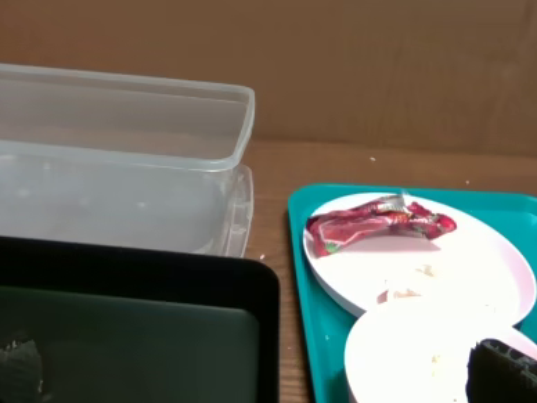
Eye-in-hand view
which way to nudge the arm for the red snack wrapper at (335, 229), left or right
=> Right
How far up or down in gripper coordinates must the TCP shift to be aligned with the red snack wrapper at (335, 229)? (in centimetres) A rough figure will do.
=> Down by 12 centimetres
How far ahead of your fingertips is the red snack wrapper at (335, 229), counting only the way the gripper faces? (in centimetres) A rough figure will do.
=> 26 centimetres
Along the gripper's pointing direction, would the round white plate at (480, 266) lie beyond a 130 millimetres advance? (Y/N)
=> Y
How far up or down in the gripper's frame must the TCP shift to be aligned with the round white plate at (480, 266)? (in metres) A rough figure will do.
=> Down by 0.15 metres
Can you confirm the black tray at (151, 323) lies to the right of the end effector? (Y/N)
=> N
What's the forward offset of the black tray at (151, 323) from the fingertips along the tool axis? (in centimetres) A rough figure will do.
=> 17 centimetres
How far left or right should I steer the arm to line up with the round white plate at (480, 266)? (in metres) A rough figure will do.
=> Right by 0.19 metres
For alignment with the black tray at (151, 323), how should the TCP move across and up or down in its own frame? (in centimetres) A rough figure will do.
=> Left by 7 centimetres and down by 14 centimetres
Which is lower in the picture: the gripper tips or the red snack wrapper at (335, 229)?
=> The gripper tips
